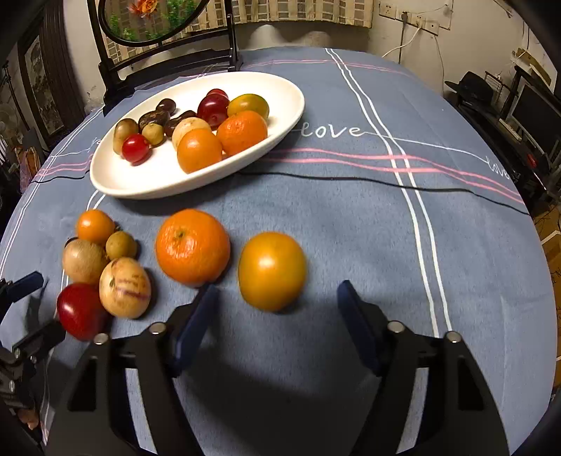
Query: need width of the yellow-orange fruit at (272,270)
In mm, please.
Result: The yellow-orange fruit at (272,270): about 34 millimetres.
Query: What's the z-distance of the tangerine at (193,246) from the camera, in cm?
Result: It's about 10.5 centimetres away.
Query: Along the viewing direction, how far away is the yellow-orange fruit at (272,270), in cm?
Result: The depth is 9.5 centimetres.
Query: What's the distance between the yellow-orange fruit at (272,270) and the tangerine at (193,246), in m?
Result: It comes to 0.043 metres.
